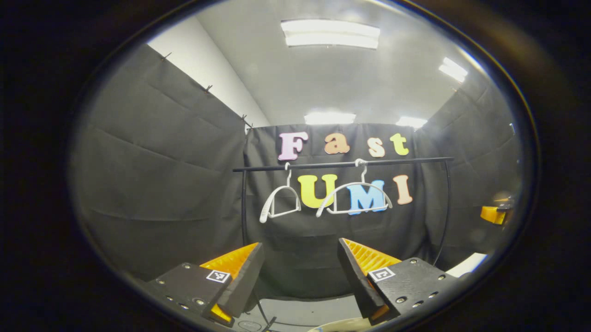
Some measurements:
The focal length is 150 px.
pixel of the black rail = (x=342, y=164)
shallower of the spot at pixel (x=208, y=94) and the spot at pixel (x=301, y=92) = the spot at pixel (x=208, y=94)
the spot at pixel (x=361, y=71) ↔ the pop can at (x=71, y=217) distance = pop can not visible
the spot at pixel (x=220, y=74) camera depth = 1.5 m
